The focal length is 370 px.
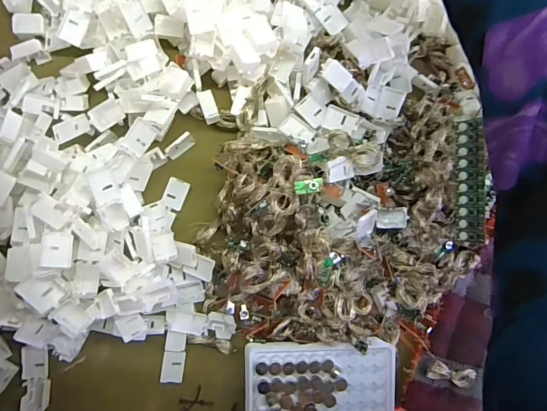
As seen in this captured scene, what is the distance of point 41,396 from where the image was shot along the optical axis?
1.001ft

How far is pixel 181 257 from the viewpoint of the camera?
0.303 m

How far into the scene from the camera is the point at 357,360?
0.324m

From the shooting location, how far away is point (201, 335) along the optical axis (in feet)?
1.041

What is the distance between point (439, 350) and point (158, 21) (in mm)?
387

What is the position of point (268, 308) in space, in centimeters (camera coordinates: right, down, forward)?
(-0.4, 9.5, 33.9)

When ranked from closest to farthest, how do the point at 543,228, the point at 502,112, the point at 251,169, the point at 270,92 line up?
the point at 543,228 < the point at 502,112 < the point at 251,169 < the point at 270,92

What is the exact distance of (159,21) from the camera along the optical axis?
12.32 inches

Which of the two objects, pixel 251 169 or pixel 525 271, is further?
pixel 251 169

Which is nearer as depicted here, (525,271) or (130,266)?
(525,271)

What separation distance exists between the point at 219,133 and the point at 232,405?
0.252 m

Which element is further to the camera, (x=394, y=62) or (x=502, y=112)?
(x=394, y=62)

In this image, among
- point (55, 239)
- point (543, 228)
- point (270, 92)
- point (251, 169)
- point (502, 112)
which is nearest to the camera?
point (543, 228)

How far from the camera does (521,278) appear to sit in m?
0.189

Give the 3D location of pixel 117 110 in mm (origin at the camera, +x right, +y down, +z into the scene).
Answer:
(-128, -78, 301)

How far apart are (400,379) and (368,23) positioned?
0.343m

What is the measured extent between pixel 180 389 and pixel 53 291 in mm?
144

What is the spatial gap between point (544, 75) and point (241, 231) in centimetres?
23.5

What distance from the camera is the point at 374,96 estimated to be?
1.095ft

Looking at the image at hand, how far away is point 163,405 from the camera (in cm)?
32.9

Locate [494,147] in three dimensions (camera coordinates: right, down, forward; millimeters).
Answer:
(135, -35, 223)

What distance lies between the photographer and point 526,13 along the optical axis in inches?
7.45

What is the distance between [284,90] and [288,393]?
262 millimetres
